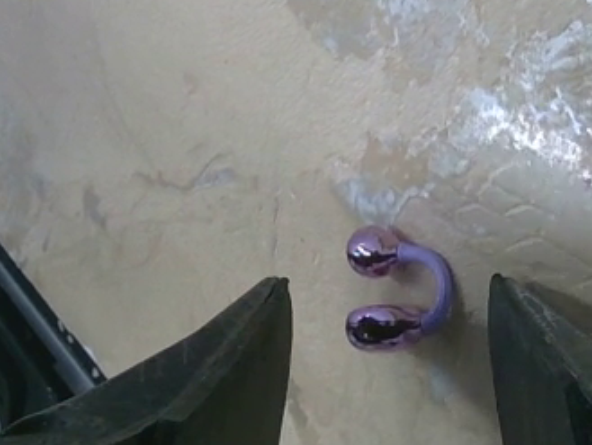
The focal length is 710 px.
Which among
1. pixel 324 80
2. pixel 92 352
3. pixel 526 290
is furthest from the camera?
pixel 92 352

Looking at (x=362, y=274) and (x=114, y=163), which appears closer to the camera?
(x=362, y=274)

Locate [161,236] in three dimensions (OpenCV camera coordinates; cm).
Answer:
(-4.7, 0.5, 26.2)

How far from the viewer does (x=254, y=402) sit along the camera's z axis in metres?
0.111

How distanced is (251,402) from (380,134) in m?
0.082

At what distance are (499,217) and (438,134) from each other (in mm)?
24

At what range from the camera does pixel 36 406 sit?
1.228 feet

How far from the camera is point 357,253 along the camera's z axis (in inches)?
6.59

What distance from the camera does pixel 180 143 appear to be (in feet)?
0.793

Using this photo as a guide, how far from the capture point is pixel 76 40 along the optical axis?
29.4 centimetres

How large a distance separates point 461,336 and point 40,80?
0.242 metres

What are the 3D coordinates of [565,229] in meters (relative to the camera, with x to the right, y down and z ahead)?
(0.053, 0.001, 0.133)

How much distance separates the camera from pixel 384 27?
6.44 inches

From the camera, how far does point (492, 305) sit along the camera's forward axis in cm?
14.4

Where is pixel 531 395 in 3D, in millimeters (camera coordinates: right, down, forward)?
(34, 25, 100)

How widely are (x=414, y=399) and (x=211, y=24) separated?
12.6cm

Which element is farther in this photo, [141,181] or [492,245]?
[141,181]

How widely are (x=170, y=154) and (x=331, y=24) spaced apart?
0.092m

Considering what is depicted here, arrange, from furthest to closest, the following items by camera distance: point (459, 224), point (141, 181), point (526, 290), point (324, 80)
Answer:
point (141, 181)
point (324, 80)
point (459, 224)
point (526, 290)

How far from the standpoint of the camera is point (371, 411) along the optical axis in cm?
18.6

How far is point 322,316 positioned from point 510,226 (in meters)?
0.069

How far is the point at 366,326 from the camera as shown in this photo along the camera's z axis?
16.1 centimetres
